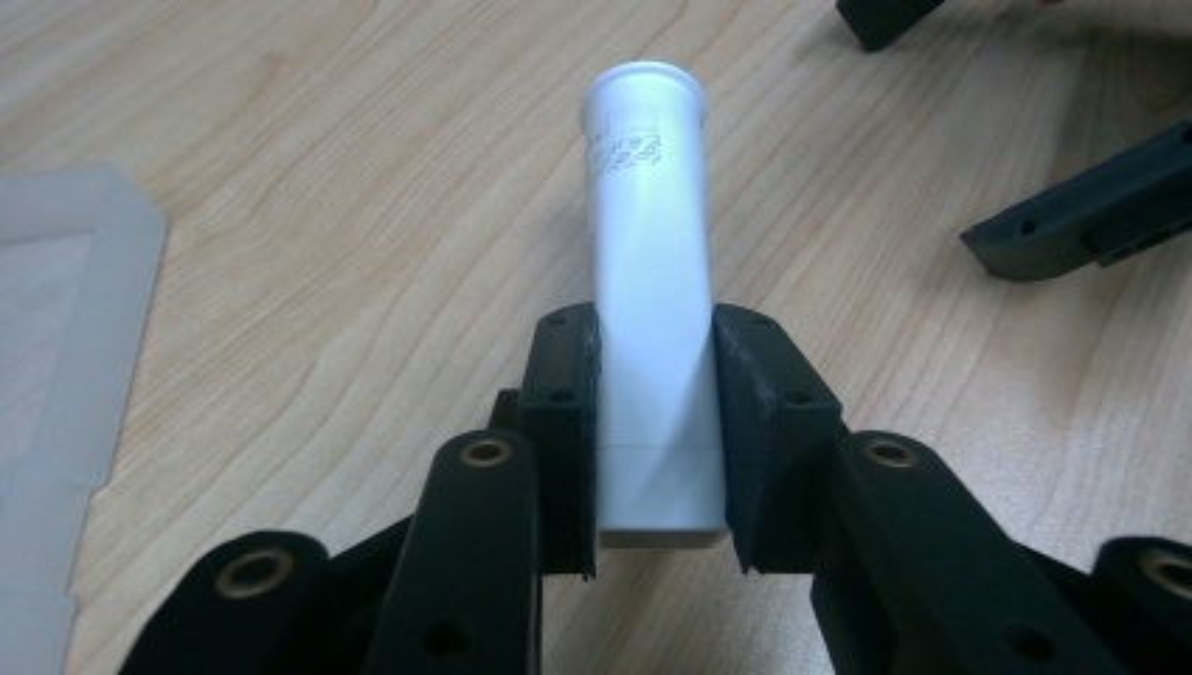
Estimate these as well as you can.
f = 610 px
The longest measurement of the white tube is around 75mm.
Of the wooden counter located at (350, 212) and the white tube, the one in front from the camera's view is the white tube.
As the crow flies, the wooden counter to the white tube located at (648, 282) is 101mm.
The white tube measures 18mm across.
